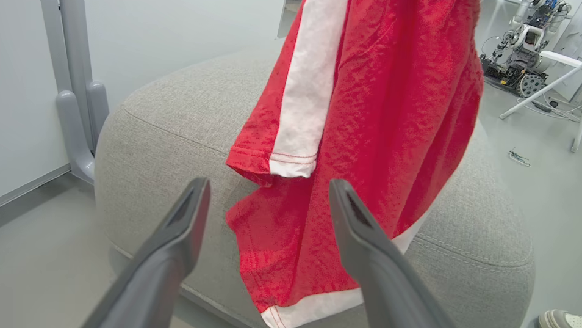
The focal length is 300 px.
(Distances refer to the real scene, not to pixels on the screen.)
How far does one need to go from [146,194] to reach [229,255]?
12.4 cm

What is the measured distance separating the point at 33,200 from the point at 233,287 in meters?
0.53

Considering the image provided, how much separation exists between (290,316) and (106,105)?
0.60 m

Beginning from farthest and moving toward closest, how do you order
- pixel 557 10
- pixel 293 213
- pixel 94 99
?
pixel 557 10
pixel 94 99
pixel 293 213

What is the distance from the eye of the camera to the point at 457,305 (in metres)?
0.29

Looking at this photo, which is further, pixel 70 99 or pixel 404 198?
pixel 70 99

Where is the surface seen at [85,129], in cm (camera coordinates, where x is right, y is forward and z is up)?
(-44.1, 59.6, 7.6)

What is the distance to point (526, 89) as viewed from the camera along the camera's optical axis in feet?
9.77

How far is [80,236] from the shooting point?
538 millimetres

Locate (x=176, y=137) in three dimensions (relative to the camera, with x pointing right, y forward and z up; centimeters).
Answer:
(-13.1, 33.4, 3.1)

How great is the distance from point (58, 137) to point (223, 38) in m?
0.61

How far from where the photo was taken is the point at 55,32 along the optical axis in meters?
0.48

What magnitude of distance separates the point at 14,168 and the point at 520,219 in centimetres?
77.2

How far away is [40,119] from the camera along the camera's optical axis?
0.50m

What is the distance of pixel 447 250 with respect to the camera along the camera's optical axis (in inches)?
11.43

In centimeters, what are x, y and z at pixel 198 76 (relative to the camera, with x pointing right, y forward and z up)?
(-13.4, 42.5, 12.8)

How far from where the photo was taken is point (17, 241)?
49.0 cm

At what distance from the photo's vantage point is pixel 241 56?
0.54m

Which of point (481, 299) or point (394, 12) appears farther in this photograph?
point (481, 299)

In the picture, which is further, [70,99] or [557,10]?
[557,10]

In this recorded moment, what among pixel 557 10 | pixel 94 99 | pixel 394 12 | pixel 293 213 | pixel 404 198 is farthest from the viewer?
pixel 557 10

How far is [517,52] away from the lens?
3.04m

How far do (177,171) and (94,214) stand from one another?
40.3 centimetres
